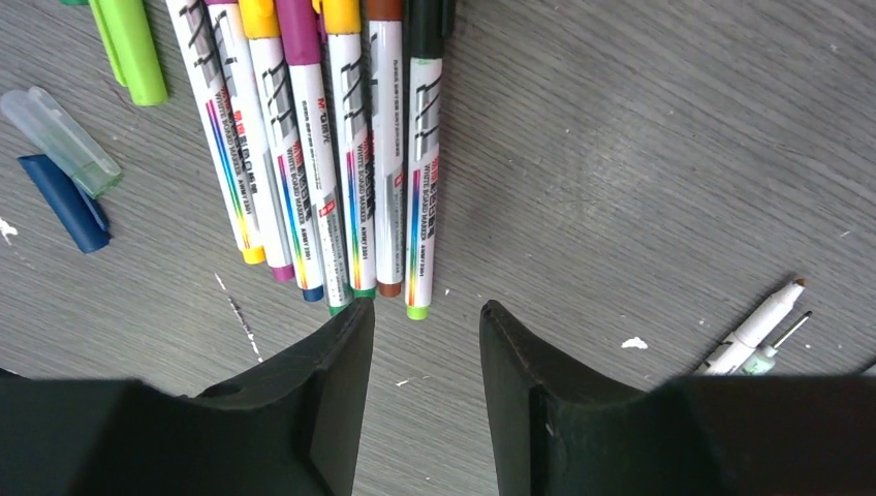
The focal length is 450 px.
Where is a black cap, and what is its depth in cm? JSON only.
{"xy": [424, 23], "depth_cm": 12.9}
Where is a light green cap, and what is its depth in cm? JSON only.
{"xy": [129, 33], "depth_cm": 14.0}
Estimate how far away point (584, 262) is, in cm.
17.3
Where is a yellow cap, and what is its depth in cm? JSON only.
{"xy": [351, 21], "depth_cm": 13.3}
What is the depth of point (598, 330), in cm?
18.8
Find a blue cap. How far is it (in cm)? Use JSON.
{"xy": [77, 211], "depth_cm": 17.7}
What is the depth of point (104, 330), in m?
0.220
